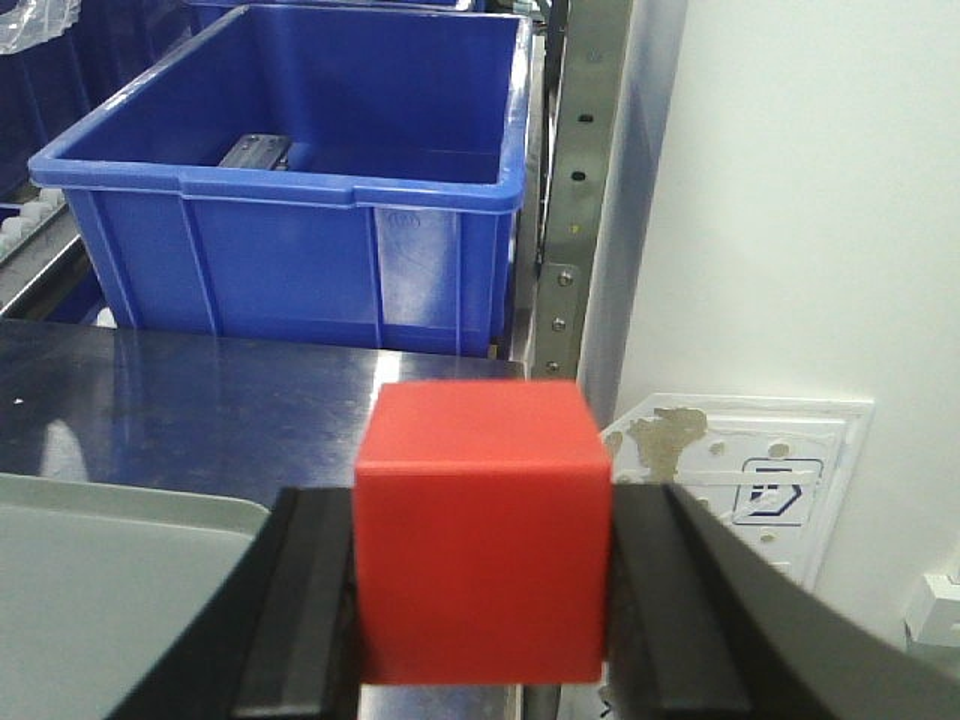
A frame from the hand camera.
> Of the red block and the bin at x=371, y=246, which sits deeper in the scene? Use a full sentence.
Comparing the red block with the bin at x=371, y=246, the object at greater depth is the bin.
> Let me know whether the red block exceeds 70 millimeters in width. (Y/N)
N
